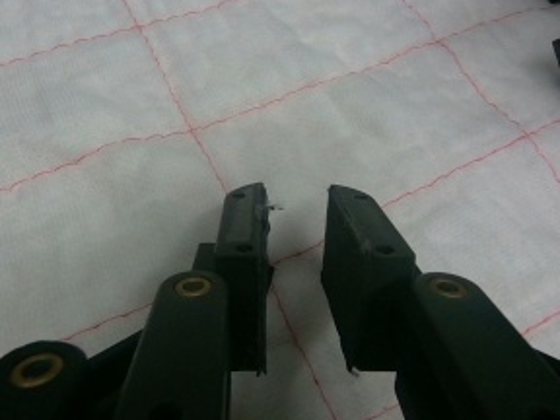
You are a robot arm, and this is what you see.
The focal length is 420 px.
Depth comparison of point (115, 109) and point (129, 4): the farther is point (129, 4).
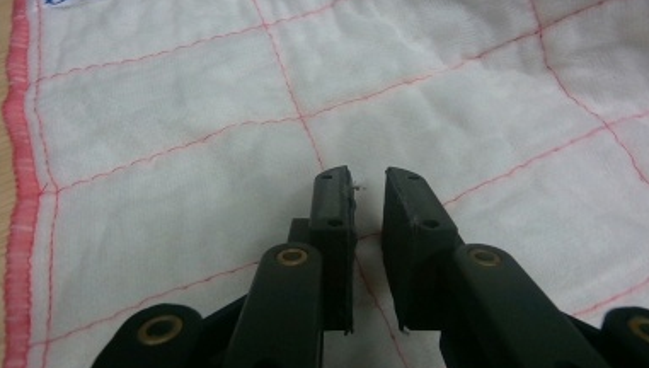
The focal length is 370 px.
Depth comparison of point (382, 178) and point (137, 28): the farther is point (137, 28).
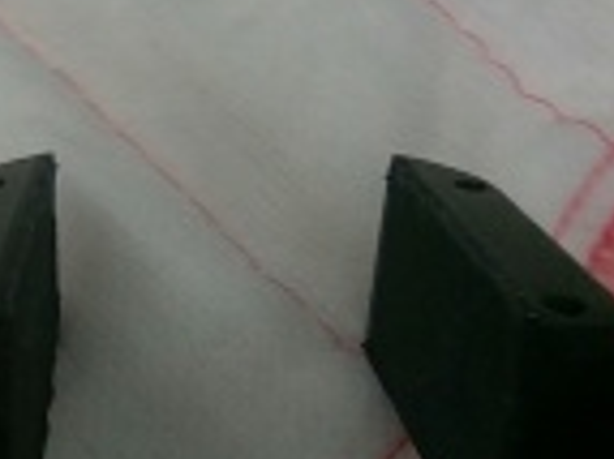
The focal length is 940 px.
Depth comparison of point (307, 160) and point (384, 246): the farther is point (307, 160).
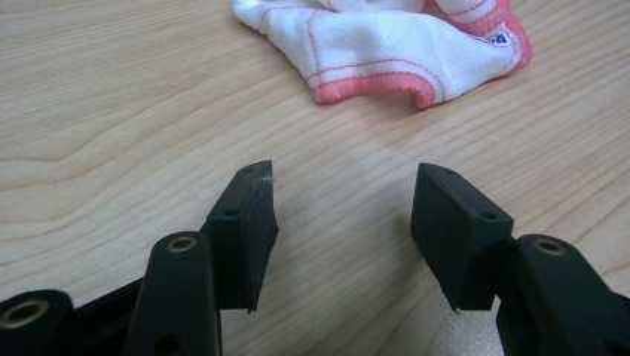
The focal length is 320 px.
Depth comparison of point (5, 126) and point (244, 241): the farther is point (5, 126).
